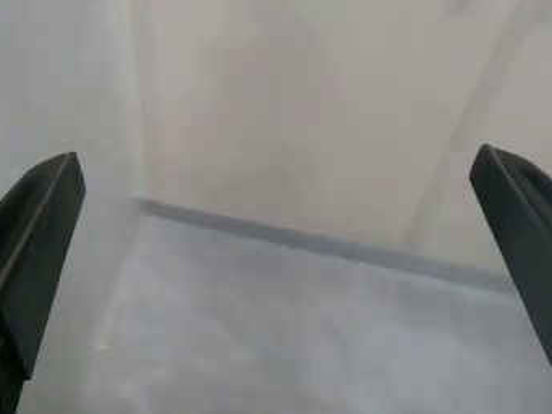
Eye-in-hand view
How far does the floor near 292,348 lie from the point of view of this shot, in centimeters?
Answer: 82.3 centimeters
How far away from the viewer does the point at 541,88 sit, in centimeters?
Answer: 57.1 centimeters
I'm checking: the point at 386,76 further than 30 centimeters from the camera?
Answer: Yep
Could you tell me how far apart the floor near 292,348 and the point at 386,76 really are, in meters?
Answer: 0.442 meters
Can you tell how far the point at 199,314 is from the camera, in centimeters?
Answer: 83.2 centimeters
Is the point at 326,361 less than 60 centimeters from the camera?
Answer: Nope
